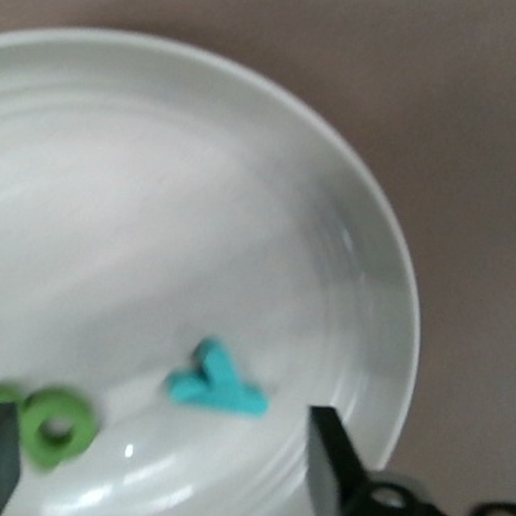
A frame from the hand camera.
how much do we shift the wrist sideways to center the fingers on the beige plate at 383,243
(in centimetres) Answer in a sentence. The left-right offset of the beige plate at 383,243 with respect to the end effector is 6.2cm to the right.
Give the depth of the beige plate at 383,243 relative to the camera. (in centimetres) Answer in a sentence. From the lens, the beige plate at 383,243 is about 16.9cm away.
